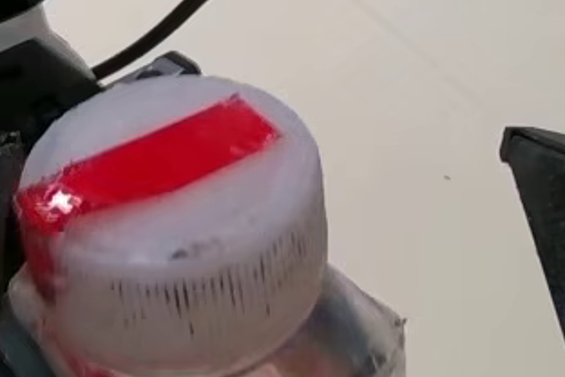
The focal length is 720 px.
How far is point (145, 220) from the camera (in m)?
0.080
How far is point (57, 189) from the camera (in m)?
0.088
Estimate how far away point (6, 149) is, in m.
0.093
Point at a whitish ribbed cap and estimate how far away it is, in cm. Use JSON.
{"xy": [194, 278], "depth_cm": 7.8}
